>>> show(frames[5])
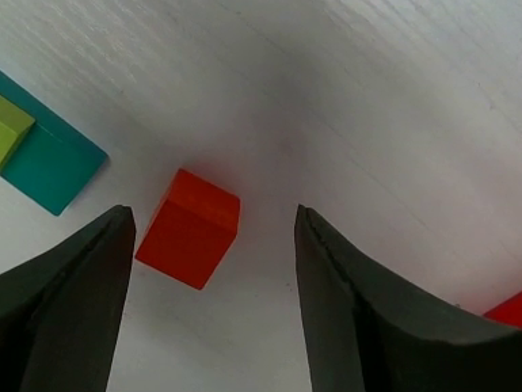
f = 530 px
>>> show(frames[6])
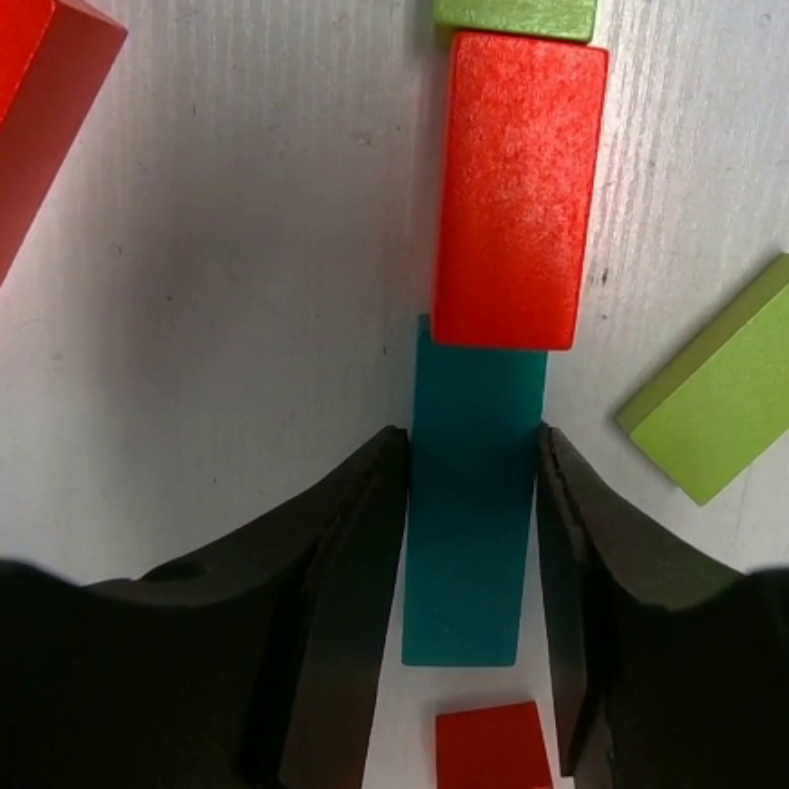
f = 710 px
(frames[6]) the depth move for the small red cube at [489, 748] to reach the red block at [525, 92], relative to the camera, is closer
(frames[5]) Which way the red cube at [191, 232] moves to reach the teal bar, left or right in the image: left.
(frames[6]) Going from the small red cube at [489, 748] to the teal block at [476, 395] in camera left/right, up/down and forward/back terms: 0 cm to the left, 8 cm up and 2 cm back.
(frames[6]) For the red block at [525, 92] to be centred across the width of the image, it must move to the left.
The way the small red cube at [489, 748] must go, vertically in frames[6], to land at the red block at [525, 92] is up.
